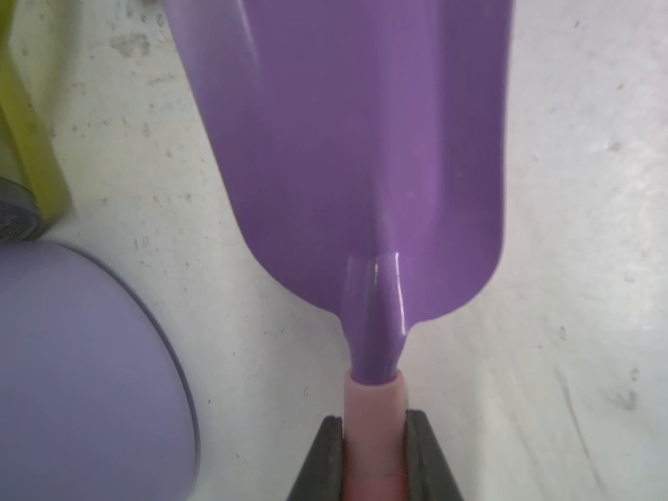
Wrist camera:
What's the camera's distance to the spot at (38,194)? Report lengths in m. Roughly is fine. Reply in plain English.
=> Measured from the camera, the spot at (38,194) is 0.16 m away.
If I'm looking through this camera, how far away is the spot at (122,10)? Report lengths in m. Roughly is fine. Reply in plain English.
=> The range from the camera to the spot at (122,10) is 0.12 m.
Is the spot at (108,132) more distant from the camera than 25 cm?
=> no
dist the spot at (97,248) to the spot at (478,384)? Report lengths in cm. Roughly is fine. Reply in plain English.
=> A straight line from the spot at (97,248) to the spot at (478,384) would be 17 cm long.
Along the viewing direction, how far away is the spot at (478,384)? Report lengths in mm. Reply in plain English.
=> Seen from the camera, the spot at (478,384) lies at a depth of 98 mm.
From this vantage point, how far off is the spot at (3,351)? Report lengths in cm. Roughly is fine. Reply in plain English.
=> From where the picture was taken, the spot at (3,351) is about 11 cm away.
